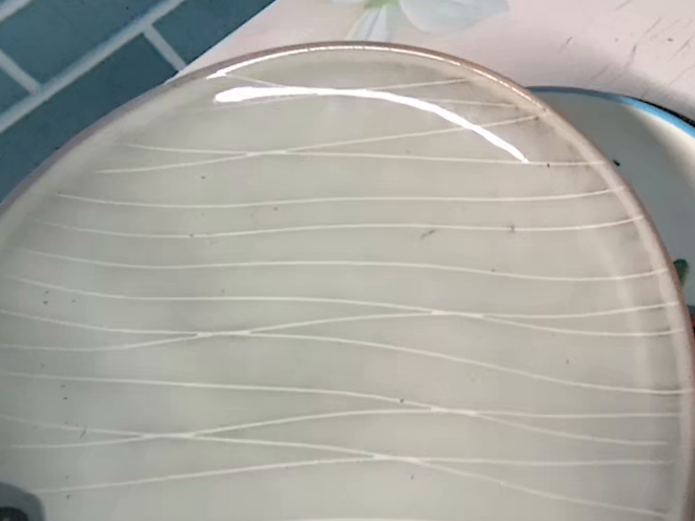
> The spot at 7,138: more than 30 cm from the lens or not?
yes
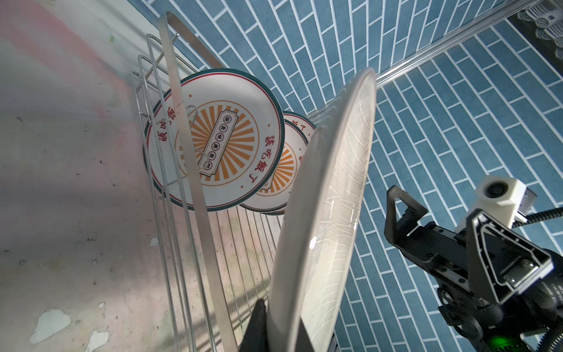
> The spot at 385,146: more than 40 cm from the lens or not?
yes
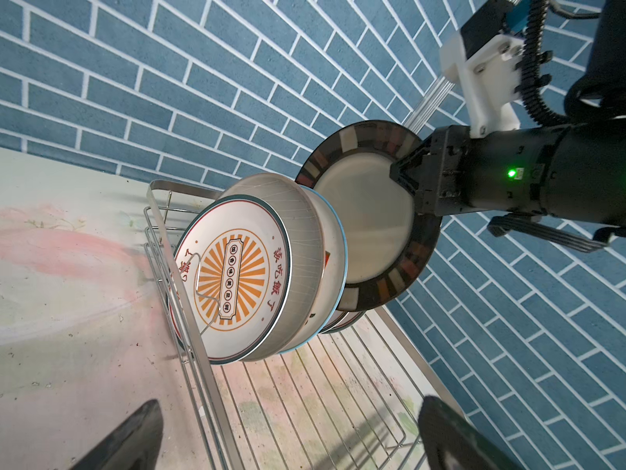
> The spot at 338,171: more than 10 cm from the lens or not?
yes
